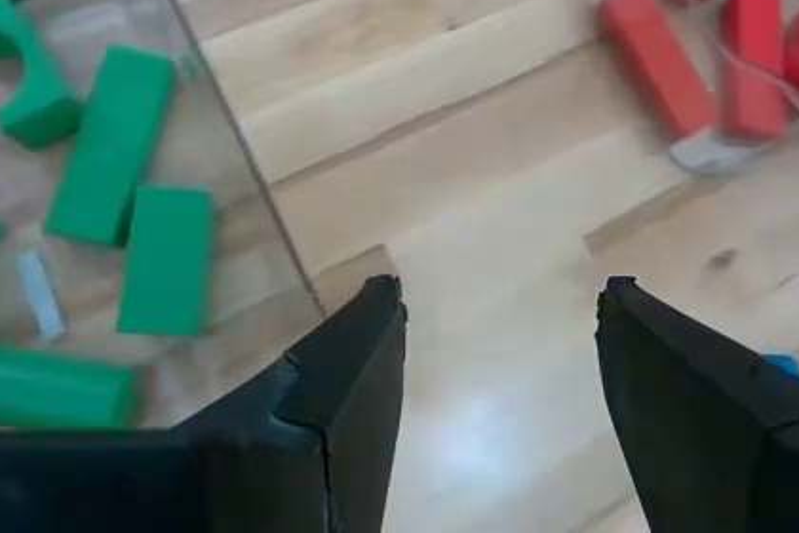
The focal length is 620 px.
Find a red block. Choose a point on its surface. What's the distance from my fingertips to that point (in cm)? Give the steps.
Where the fingertips would meet: at (503, 304), depth ≈ 11.0 cm
Red block: at (662, 75), depth ≈ 33.7 cm
Forward = object depth - fingertip depth = 33.7 - 11.0 = 22.7 cm
Right of the fingertips ≈ 10.8 cm
Down from the fingertips ≈ -8.5 cm
Total distance = √(forward² + right² + down²) = √(22.7² + 10.8² + (-8.5)²) = 26.5 cm
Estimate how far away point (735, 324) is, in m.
0.331
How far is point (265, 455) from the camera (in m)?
0.045
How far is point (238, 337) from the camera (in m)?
0.281
